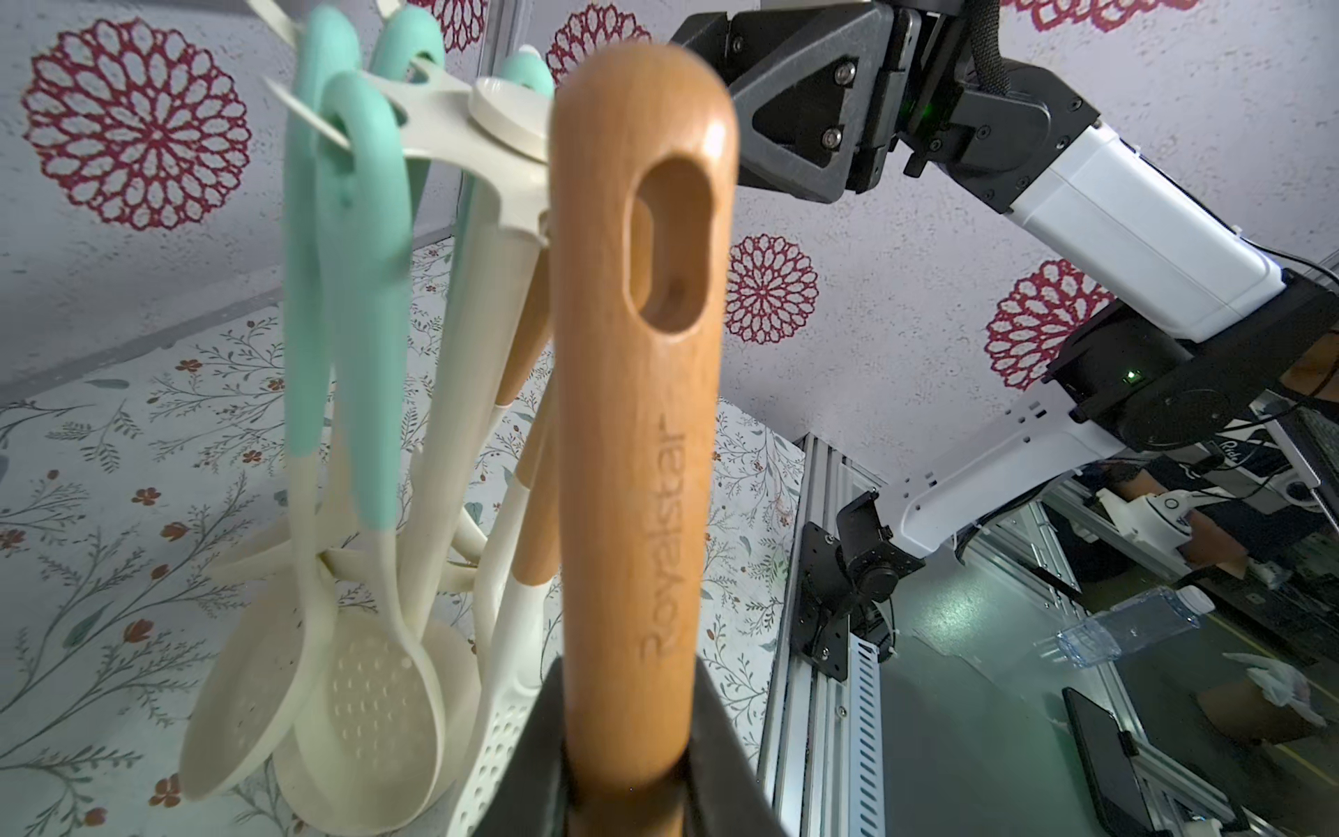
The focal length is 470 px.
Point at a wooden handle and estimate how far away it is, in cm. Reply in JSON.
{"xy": [644, 134], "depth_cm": 4.6}
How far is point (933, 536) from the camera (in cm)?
47.3
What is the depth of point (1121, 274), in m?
0.284
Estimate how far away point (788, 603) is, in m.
0.564
